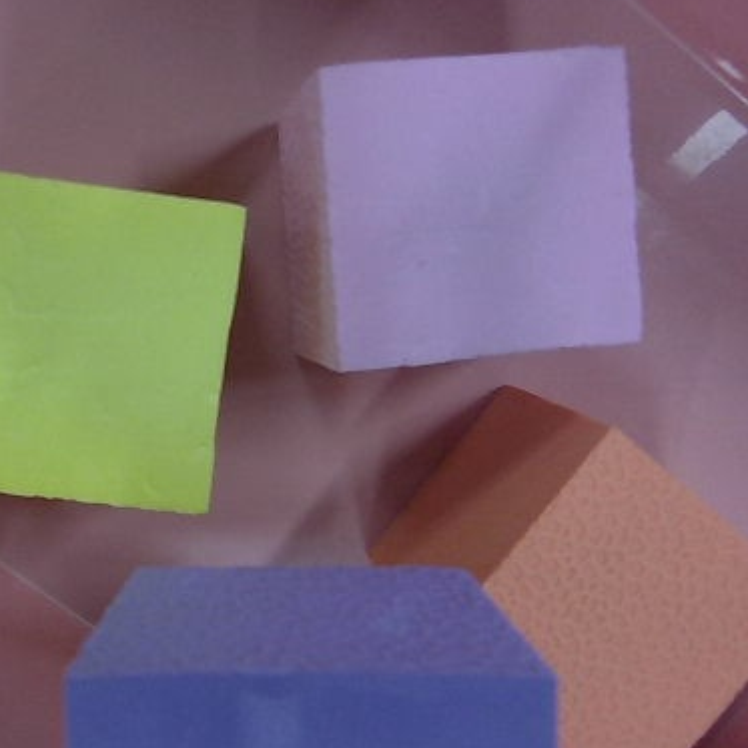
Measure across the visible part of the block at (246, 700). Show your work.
Physical span ≈ 5.2 cm
Edges: (67, 700), (554, 700)
Span in the image = 554 - 67 = 487 px
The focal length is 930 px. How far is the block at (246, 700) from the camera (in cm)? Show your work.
Depth = focal length × physical span / span in the image = 930 × 5.2 / 487 = 9.9 cm
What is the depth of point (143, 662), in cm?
10.4
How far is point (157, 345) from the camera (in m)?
0.181
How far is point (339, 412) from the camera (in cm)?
24.8
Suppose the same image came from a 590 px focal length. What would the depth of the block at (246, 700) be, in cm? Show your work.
Depth = focal length × physical span / span in the image = 590 × 5.2 / 487 = 6.3 cm
